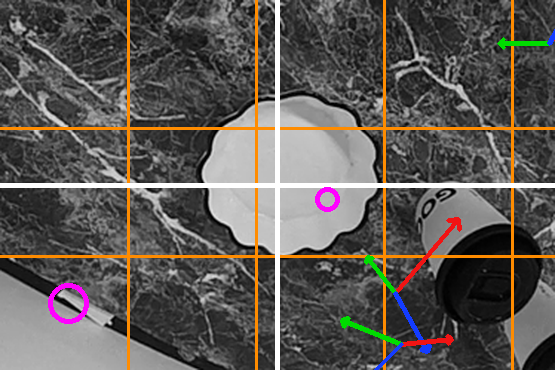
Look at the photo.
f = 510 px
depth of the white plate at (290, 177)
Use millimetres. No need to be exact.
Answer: 422 millimetres
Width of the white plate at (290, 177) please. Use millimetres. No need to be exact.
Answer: 133 millimetres
